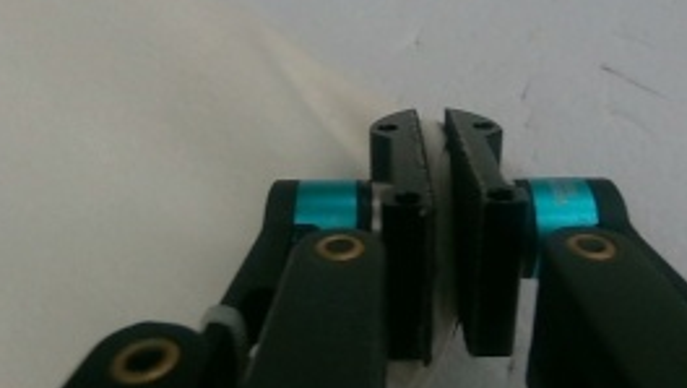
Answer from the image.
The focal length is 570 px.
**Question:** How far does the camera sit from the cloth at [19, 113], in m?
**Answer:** 0.137m, roughly.

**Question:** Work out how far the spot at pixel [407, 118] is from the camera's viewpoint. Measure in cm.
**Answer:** The camera is 10.2cm from the spot at pixel [407, 118].

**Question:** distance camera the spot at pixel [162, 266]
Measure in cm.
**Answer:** It's 10.2cm away.

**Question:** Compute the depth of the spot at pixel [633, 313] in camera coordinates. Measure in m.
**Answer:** I'd estimate 0.060m.

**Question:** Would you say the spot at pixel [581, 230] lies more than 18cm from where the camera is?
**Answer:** No.

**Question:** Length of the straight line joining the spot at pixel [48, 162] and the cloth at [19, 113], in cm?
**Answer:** Roughly 2.8cm.

